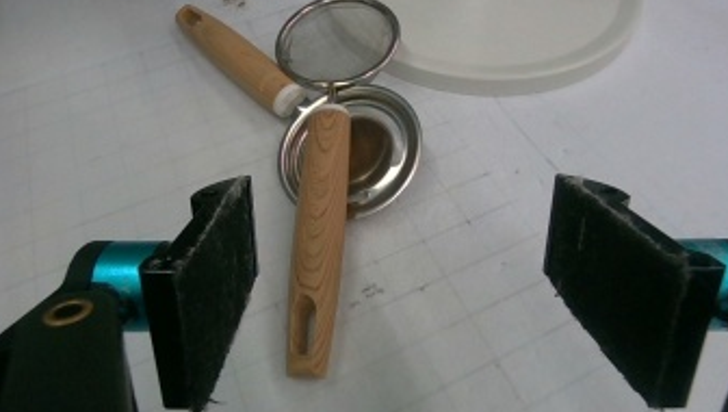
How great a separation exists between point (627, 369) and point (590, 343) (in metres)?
0.120

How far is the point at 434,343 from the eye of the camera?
0.187 meters

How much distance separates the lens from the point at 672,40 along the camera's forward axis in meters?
0.286

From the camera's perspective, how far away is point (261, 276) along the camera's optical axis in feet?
0.674

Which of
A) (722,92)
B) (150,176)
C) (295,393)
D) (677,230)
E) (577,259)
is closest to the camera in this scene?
(577,259)

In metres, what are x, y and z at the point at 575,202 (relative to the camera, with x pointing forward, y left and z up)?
(0.091, -0.041, 0.001)

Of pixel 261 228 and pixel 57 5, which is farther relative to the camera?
pixel 57 5

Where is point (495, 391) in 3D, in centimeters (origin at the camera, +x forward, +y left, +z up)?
(17.7, -4.8, -6.9)

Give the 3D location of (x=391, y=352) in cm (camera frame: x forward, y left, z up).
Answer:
(18.6, -1.0, -5.7)

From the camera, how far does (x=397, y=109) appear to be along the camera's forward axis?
229 mm

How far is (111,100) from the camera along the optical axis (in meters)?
0.270

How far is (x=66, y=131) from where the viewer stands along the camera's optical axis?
25.8 centimetres

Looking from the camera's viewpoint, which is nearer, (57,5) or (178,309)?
(178,309)

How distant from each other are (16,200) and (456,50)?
24.8 centimetres

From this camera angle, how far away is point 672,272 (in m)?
0.067

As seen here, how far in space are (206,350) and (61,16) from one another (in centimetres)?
34.6

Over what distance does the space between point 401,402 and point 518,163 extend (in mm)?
128

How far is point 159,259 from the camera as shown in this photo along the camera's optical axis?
7.0cm

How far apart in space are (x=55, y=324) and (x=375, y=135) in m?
0.181

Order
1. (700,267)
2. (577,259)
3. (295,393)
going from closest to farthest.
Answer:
(700,267), (577,259), (295,393)

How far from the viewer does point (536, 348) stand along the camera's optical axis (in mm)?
185

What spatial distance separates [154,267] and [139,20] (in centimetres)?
30.7

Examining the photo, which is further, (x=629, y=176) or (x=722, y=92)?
(x=722, y=92)
